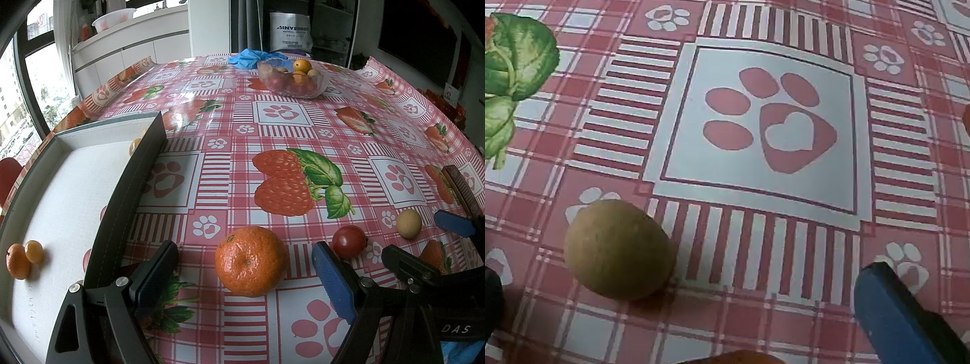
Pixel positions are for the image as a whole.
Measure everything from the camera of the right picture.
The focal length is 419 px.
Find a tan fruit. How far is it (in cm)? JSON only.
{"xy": [619, 248], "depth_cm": 9.8}
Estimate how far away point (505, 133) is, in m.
0.145
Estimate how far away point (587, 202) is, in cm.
13.0
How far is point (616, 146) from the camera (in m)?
0.141
